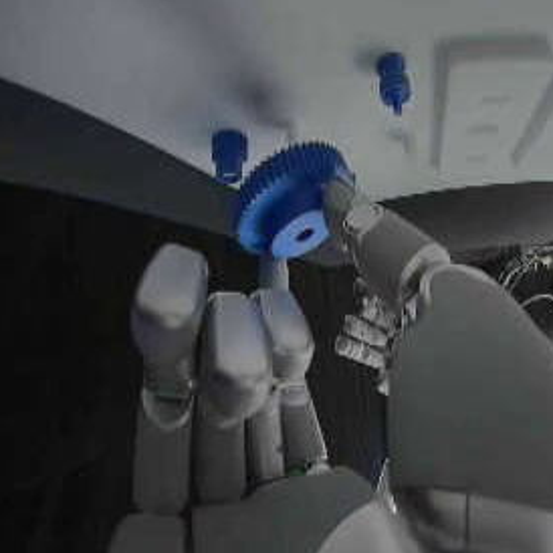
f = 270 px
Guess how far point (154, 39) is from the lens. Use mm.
92

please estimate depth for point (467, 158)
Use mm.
162

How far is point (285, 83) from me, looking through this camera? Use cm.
12.2

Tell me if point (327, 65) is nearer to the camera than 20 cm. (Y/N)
Y

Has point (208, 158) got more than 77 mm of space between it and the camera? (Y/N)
Y

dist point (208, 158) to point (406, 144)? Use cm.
13.6

